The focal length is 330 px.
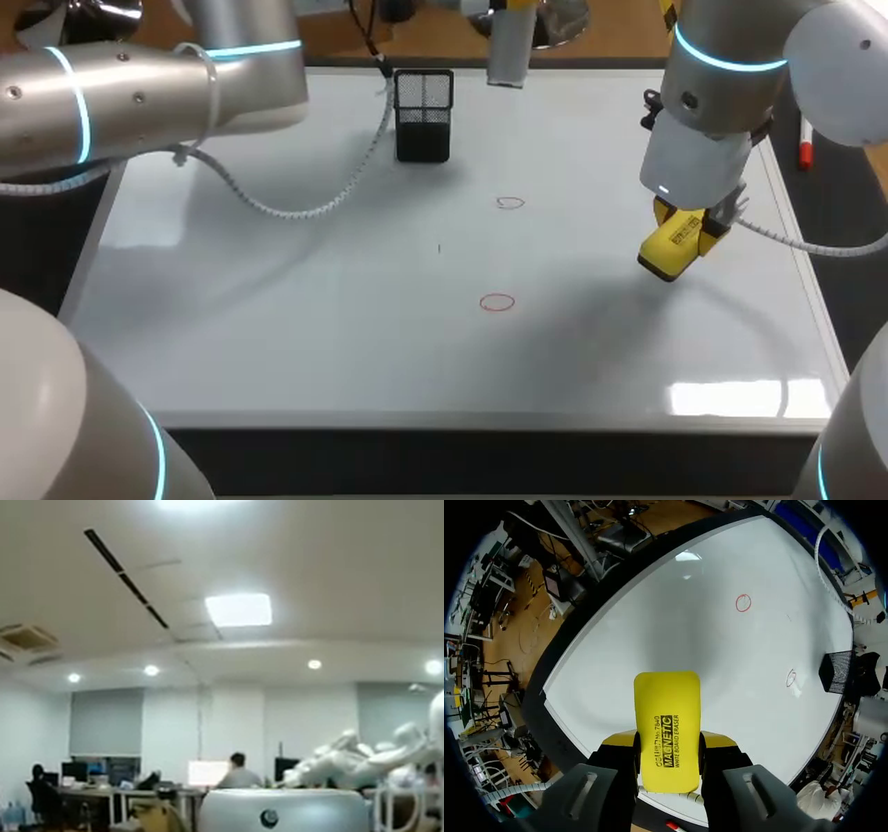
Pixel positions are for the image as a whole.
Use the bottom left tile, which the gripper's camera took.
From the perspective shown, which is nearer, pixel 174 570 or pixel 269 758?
pixel 174 570

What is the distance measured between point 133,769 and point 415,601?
4.491 metres

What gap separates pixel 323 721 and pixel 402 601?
2.389 metres

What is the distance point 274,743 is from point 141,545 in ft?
11.212

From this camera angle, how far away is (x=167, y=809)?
316.9 centimetres

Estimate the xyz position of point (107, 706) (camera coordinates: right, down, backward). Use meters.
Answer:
(-1.946, 0.597, -5.285)

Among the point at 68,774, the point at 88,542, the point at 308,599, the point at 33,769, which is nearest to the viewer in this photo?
the point at 88,542

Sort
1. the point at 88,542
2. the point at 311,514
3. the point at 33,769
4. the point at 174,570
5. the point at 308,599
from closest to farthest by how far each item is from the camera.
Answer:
the point at 311,514 → the point at 88,542 → the point at 174,570 → the point at 308,599 → the point at 33,769

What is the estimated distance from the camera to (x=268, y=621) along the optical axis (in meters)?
3.520

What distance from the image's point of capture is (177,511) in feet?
6.525

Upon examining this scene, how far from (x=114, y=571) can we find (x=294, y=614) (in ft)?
6.011

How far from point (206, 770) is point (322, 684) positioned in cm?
217.4

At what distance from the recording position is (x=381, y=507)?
175.6 centimetres

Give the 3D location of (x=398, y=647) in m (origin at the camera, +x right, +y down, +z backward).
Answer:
(2.173, -0.305, -3.694)

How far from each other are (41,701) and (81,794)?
5.730 ft

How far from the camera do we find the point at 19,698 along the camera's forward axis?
15.175 ft

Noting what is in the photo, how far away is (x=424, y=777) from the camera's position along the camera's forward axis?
3.860 meters

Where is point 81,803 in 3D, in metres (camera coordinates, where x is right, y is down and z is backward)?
(-2.317, 2.001, -4.518)

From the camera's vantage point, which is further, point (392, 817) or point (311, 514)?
point (392, 817)

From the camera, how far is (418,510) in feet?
5.511

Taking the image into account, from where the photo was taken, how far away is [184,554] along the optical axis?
2.455 meters

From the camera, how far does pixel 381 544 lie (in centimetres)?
210.7
